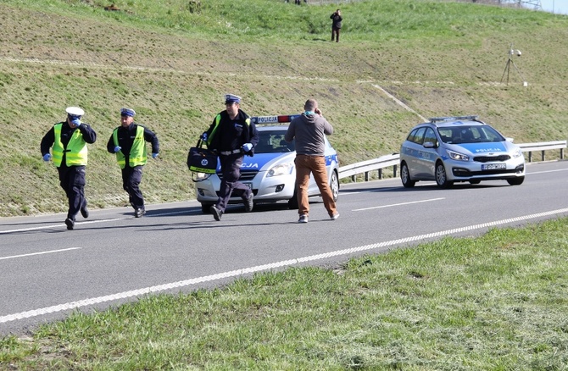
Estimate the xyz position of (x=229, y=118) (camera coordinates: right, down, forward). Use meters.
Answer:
(-0.82, -1.01, 15.48)

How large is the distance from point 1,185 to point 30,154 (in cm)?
275

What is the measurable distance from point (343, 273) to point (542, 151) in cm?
3076

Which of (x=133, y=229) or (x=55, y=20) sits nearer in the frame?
(x=133, y=229)

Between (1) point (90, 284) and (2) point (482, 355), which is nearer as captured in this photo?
(2) point (482, 355)

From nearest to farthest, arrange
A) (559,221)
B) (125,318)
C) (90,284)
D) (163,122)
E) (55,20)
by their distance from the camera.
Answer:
1. (125,318)
2. (90,284)
3. (559,221)
4. (163,122)
5. (55,20)

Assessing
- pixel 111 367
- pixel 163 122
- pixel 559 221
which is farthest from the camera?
pixel 163 122

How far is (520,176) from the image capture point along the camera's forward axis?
22734 mm

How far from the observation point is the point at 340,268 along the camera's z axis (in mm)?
9805

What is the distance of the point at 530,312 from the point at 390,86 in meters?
41.9

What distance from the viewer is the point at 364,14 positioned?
2879 inches

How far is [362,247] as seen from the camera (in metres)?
11.6

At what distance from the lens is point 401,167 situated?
25406mm

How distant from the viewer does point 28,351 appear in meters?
6.18

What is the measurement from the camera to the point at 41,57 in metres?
34.4

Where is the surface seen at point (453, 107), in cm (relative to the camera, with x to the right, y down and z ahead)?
(800, -371, 4903)

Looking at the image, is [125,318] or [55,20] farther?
[55,20]

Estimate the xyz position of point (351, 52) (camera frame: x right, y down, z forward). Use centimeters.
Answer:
(356, -706, 5484)

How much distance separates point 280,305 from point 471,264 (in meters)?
2.65

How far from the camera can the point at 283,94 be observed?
39875mm

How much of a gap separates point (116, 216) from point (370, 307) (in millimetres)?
10816

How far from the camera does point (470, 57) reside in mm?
62438

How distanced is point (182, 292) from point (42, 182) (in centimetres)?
1433
